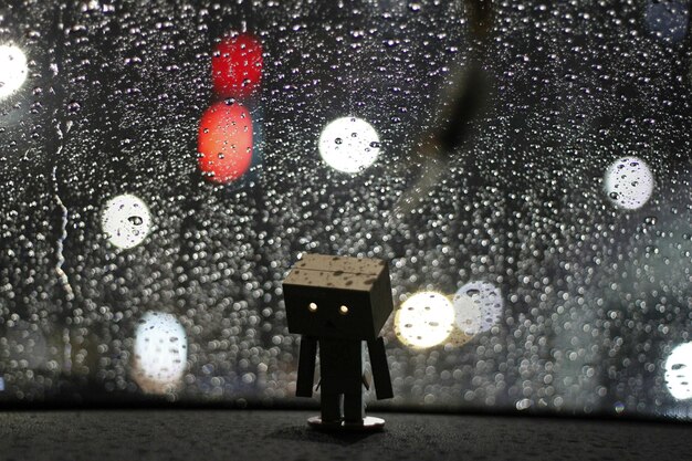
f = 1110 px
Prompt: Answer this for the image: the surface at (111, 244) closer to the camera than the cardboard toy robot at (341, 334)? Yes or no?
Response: No

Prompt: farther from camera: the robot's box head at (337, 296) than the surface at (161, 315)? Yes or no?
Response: No

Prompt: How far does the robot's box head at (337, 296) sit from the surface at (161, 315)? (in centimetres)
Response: 14.7 centimetres

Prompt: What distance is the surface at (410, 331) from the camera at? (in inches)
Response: 24.5 inches or so.

